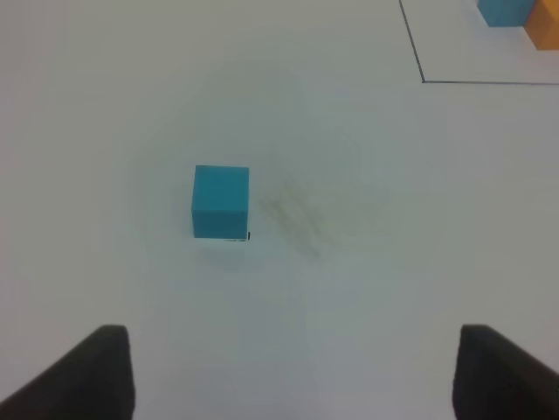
How wide must the gripper open to fit around the blue cube?
1) 87 mm 2) 185 mm 3) 41 mm
3) 41 mm
Looking at this photo, what's the depth of the template?
1) 385 mm 2) 565 mm
2) 565 mm
Depth to the blue cube, please.
1) 183 mm 2) 88 mm 3) 379 mm
3) 379 mm
Let me know the depth of the black rectangle.
1) 1102 mm 2) 4985 mm 3) 518 mm 4) 2344 mm
3) 518 mm
